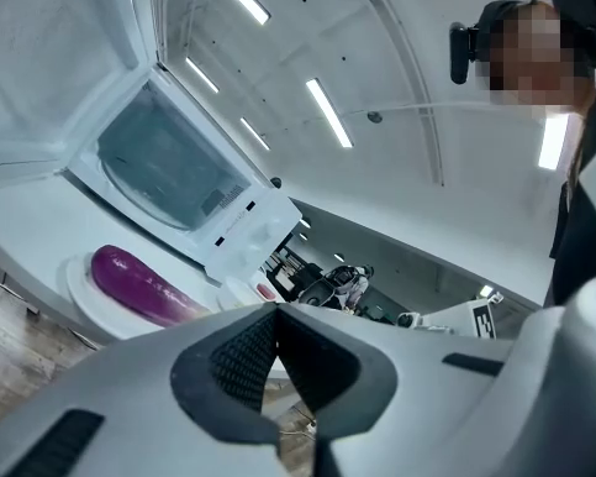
* **front-most of the eggplant at (x=135, y=284), the spot at (x=337, y=205):** the eggplant at (x=135, y=284)
* **distance camera to the spot at (x=236, y=288):** 0.33 m
* **the spot at (x=355, y=53) camera range:** 1.79 m
* **sensor-to-spot at (x=249, y=111) distance:** 4.42 m
* **viewer distance to the spot at (x=248, y=95):** 3.99 m
